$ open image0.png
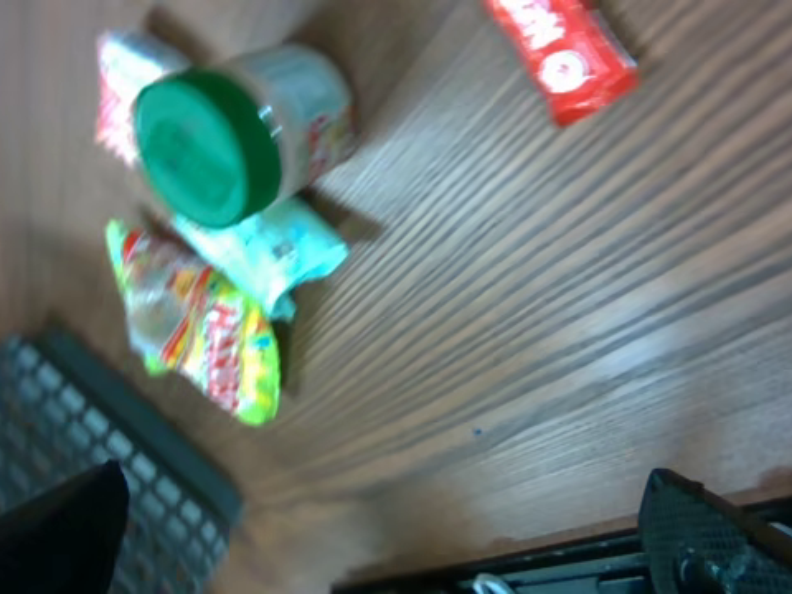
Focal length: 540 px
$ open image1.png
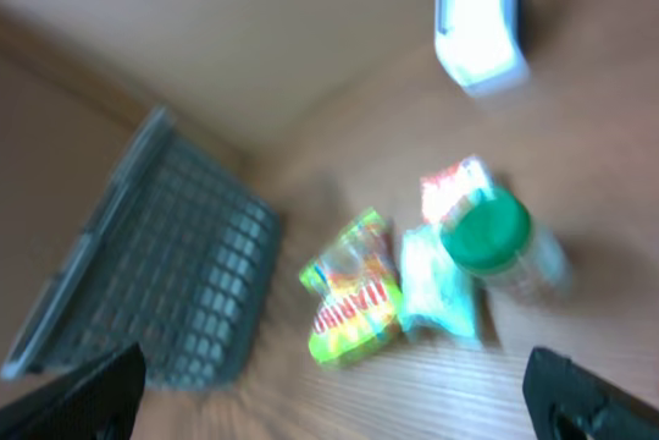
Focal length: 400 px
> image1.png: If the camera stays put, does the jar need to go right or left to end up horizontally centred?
left
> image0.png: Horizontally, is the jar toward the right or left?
left
